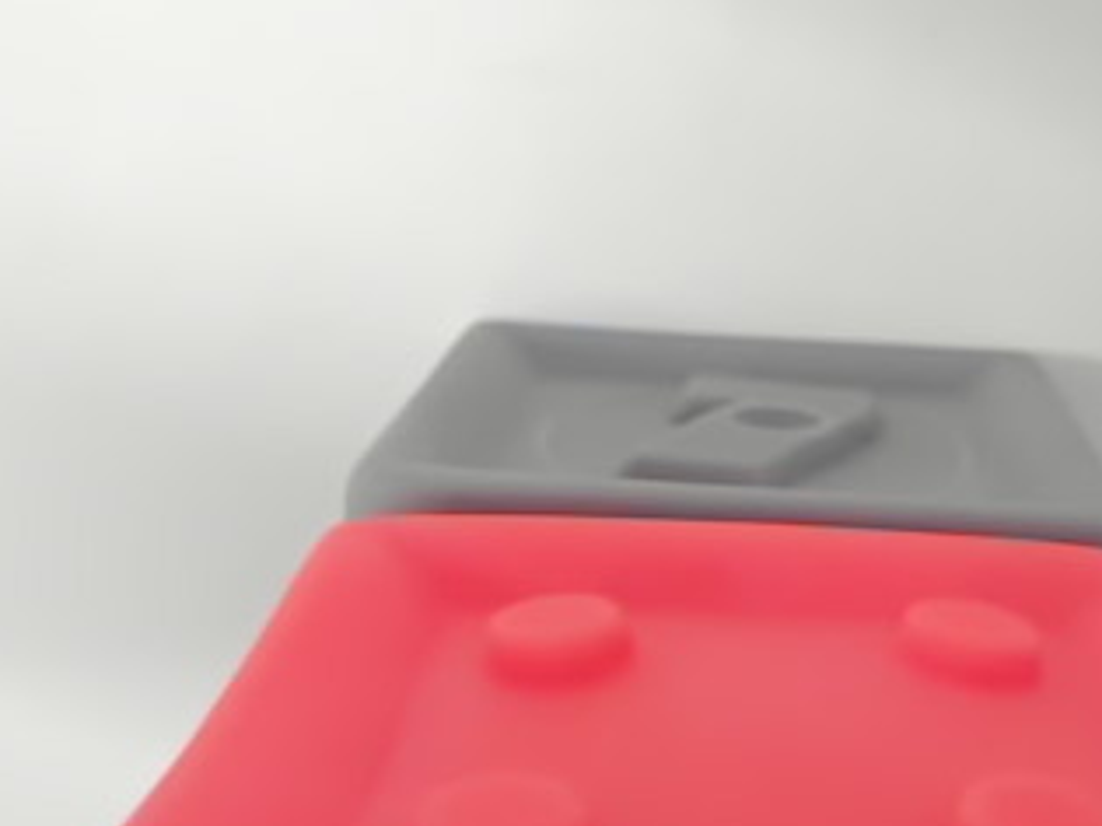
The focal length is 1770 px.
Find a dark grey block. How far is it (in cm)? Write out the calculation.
Position in the image: (544, 418)
Edges: (400, 416), (1088, 447)
Apparent size = √((1088 − 400)² + (447 − 416)²) = 689 px
Real size ≈ 5.7 cm
Depth = focal length × real size / apparent size = 1770 × 5.7 / 689 = 14.6 cm
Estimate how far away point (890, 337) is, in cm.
17.0
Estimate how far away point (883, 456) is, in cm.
14.3
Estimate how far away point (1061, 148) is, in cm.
16.5
